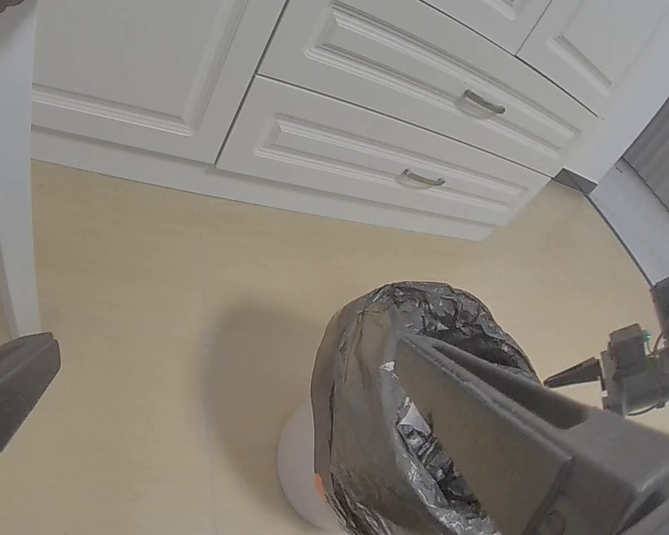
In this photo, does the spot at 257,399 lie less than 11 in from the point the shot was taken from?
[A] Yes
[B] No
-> B
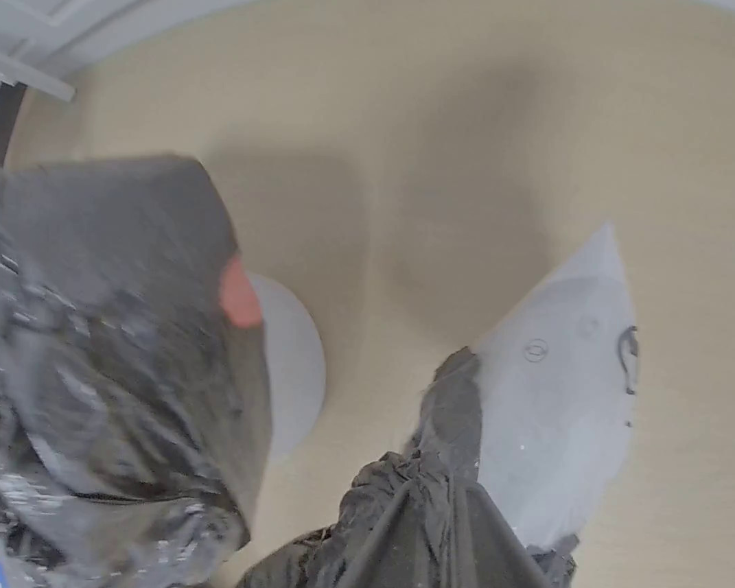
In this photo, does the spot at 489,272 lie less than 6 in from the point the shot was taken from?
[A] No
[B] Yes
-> A
